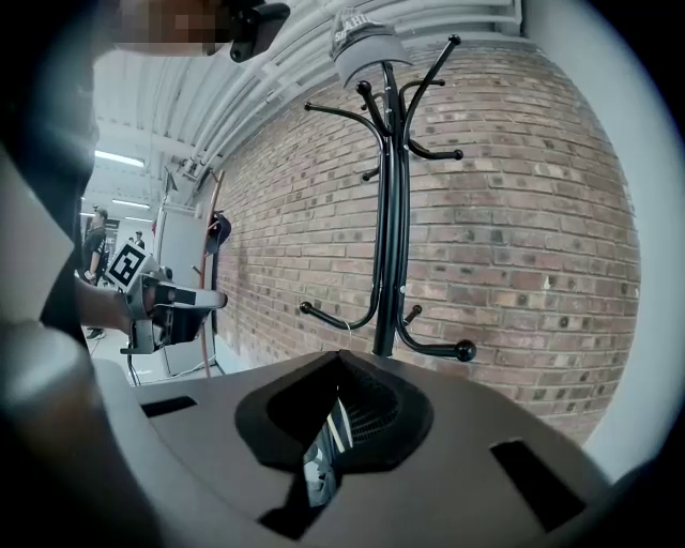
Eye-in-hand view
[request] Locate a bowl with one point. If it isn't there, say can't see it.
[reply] can't see it
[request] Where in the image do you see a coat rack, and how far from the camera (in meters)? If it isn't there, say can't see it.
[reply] [392, 215], 0.246 m
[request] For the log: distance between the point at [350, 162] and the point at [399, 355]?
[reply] ~0.806 m
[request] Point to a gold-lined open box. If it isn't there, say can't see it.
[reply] can't see it
